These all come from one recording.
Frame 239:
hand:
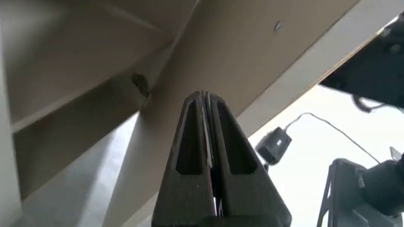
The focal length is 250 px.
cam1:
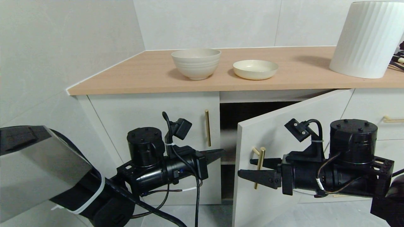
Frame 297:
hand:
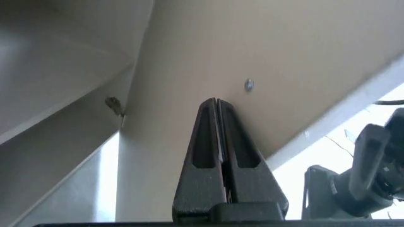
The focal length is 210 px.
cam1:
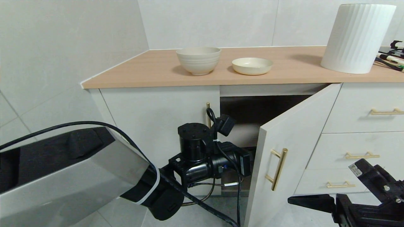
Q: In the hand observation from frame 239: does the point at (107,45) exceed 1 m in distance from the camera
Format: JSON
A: {"result": false}
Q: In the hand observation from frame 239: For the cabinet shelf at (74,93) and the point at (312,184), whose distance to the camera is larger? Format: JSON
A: {"result": "point at (312,184)"}
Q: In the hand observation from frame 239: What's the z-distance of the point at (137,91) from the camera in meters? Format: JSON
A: {"result_m": 0.719}
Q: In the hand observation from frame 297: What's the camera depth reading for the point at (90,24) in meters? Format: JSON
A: {"result_m": 0.456}
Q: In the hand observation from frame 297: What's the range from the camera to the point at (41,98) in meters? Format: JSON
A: {"result_m": 0.320}
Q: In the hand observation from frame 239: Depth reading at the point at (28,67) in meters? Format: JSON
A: {"result_m": 0.354}
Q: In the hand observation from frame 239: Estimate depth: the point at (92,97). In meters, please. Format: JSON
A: {"result_m": 0.696}
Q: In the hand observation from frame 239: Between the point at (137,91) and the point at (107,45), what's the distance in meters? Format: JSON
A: {"result_m": 0.264}
